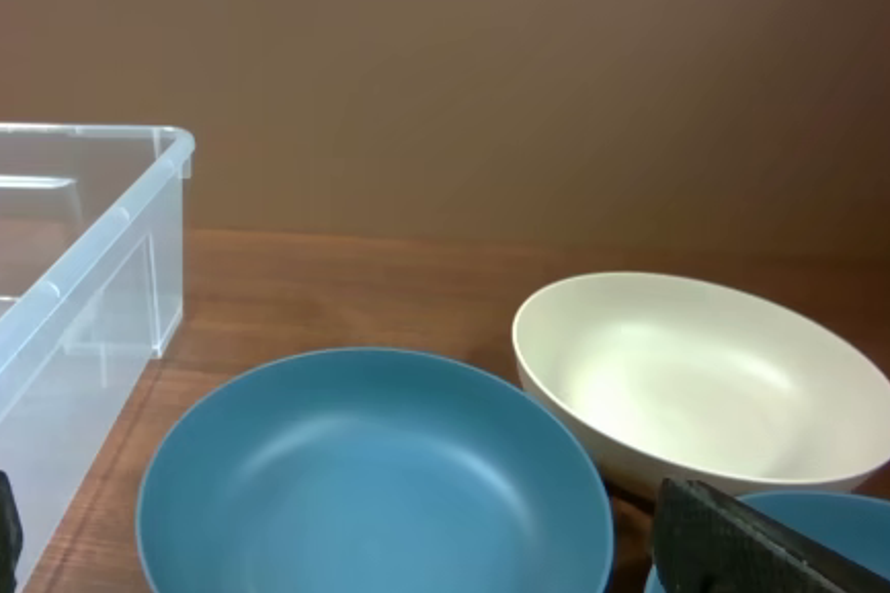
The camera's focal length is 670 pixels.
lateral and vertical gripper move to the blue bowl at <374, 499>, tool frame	right 9 millimeters / down 173 millimeters
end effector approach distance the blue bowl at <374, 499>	179 millimeters
